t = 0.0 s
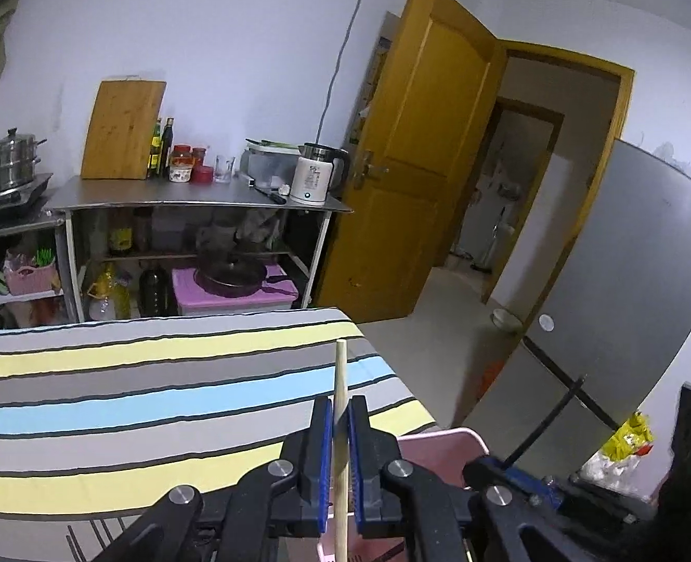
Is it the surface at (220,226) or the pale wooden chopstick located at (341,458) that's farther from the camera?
The surface at (220,226).
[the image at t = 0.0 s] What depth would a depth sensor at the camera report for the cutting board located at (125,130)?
38.8 inches.
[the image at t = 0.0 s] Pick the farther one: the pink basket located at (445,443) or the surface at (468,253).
The surface at (468,253).
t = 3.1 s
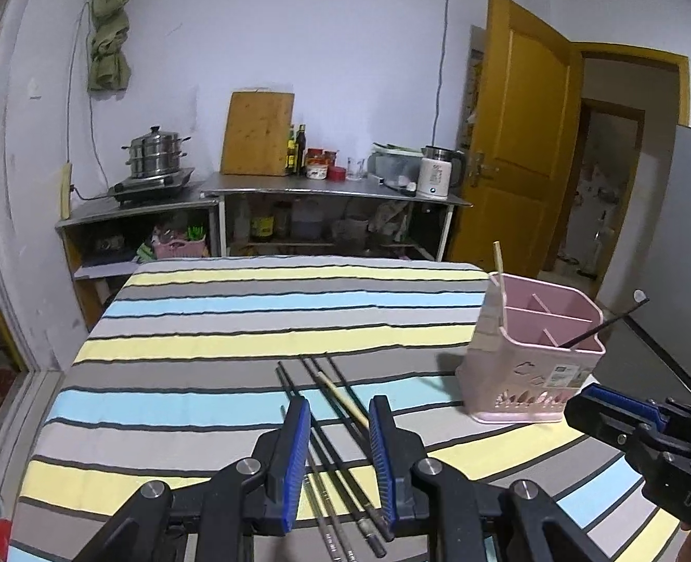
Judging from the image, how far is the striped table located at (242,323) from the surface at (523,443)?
15.4 inches.
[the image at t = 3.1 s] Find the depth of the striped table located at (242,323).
16.8 inches.
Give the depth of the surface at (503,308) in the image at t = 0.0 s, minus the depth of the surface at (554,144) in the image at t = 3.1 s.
51.2 inches.
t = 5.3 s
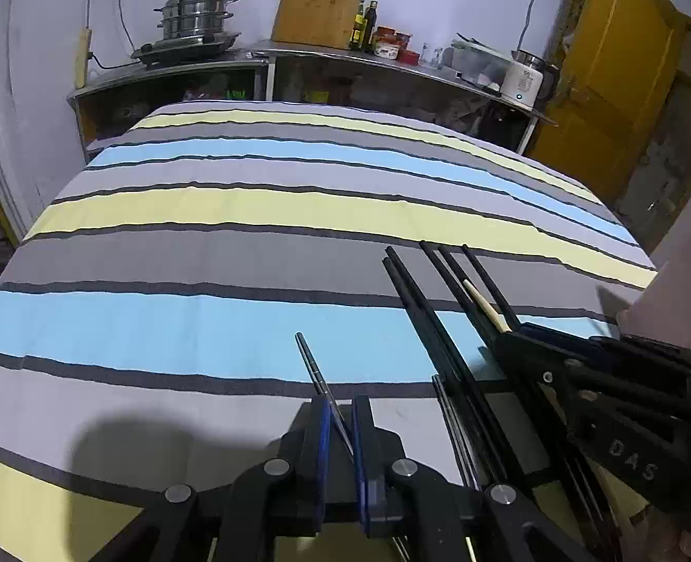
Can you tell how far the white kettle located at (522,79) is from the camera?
34.9 inches.
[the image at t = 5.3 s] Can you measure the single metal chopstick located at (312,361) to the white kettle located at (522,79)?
51.1 inches.
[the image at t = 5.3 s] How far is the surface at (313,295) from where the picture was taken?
6.4 inches.
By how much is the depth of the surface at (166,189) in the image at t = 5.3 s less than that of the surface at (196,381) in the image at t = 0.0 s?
6.2 inches.
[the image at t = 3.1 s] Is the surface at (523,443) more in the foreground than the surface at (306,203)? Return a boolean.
True
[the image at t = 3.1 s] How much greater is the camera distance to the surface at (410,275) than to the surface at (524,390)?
13.7 inches.
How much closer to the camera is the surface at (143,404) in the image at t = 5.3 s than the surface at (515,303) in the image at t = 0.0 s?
101.1 inches.
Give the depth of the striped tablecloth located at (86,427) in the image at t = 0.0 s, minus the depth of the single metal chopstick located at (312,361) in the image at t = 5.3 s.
4.2 inches.
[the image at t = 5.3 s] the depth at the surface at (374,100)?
49.5 inches.
